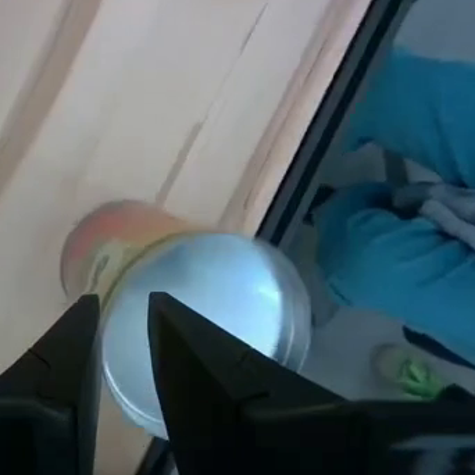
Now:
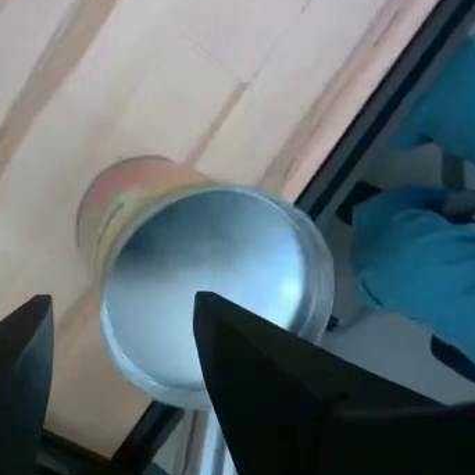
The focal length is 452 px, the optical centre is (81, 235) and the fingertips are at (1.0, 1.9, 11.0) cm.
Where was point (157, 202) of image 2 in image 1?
[140, 255]
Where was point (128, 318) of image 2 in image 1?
[128, 369]
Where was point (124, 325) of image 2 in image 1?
[125, 376]
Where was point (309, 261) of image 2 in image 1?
[284, 295]
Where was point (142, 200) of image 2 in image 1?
[126, 253]
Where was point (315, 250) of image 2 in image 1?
[289, 283]
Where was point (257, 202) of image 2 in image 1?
[229, 245]
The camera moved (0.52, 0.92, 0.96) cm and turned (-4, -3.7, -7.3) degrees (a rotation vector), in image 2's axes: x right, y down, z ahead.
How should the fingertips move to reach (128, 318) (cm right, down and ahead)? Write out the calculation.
Match in image 1: (128, 369)
Lens distortion: small
Without the rotation = (128, 369) rotated by (4, 3.7, 7.3) degrees = (141, 343)
Parallax in y = 343 - 318 = 25 px
Pixels from centre = 343 - 235 = 108 px
Depth = (focal length * move down - pixels from centre * move ahead) / parallax = (452 * 0.92 - 108 * 0.96) / 25 = (415.84 - 103.68) / 25 = 312.16 / 25 = 12.5 cm
Right of the camera = (x - centre x) * depth / focal length = (128 - 81) * 12.5 / 452 = 1.3 cm
Down from the camera = (y - centre y) * depth / focal length = (318 - 235) * 12.5 / 452 = 2.3 cm
Offset = (right, down, depth) - fingertips = (1.3, 2.3, 12.5) - (1.0, 1.9, 11.0) = (0.3, 0.4, 1.5) cm
Between the fingers? maybe
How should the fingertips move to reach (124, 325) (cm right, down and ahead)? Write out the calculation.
Match in image 1: (125, 376)
Lens distortion: small
Without the rotation = (125, 376) rotated by (4, 3.7, 7.3) degrees = (137, 349)
Parallax in y = 349 - 325 = 24 px
Pixels from centre = 349 - 235 = 114 px
Depth = (focal length * move down - pixels from centre * move ahead) / parallax = (452 * 0.92 - 114 * 0.96) / 24 = (415.84 - 109.44) / 24 = 306.4 / 24 = 12.8 cm
Right of the camera = (x - centre x) * depth / focal length = (124 - 81) * 12.8 / 452 = 1.2 cm
Down from the camera = (y - centre y) * depth / focal length = (325 - 235) * 12.8 / 452 = 2.5 cm
Offset = (right, down, depth) - fingertips = (1.2, 2.5, 12.8) - (1.0, 1.9, 11.0) = (0.2, 0.6, 1.8) cm
Between the fingers? no
